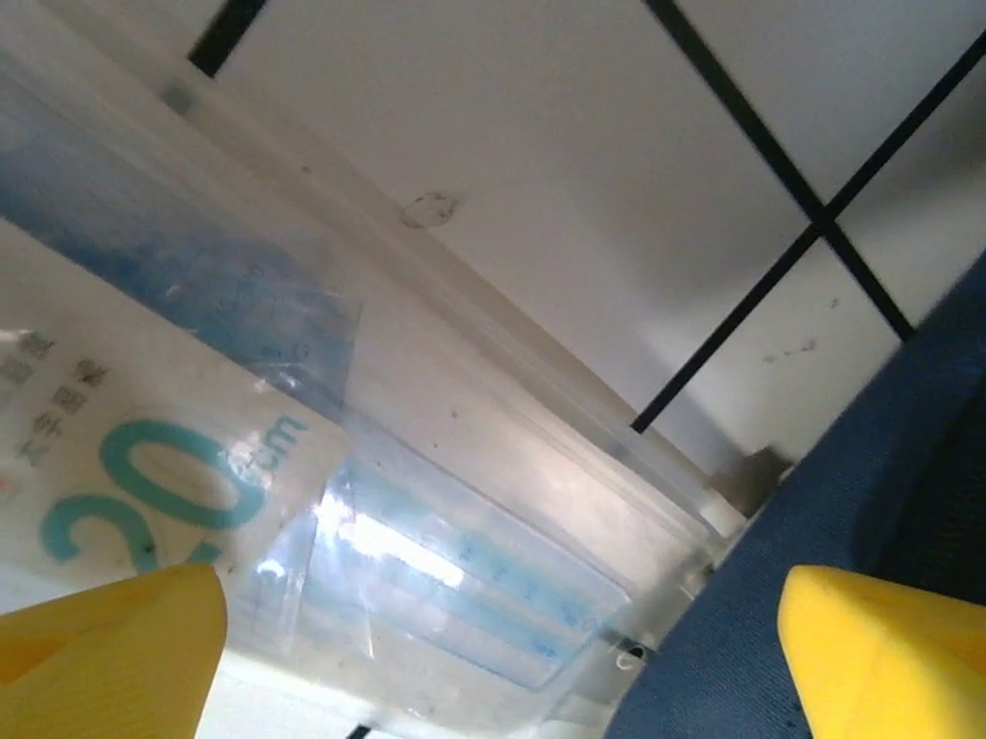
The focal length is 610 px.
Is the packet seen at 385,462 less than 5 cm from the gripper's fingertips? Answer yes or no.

Yes.

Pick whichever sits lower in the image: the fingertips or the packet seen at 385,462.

The fingertips.

